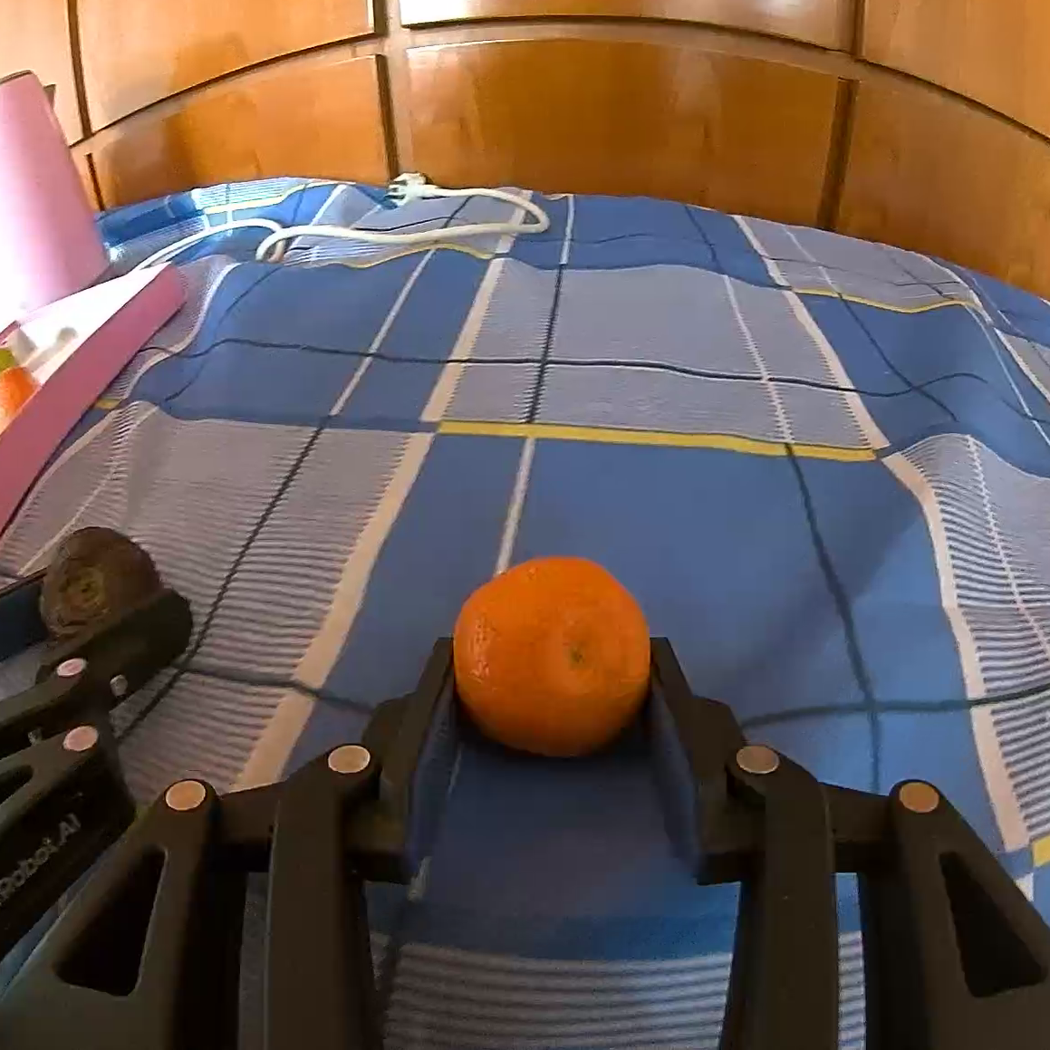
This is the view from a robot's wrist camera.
For a two-finger grasp, how wide is the orange at (550, 642)? Answer: 1.5 inches
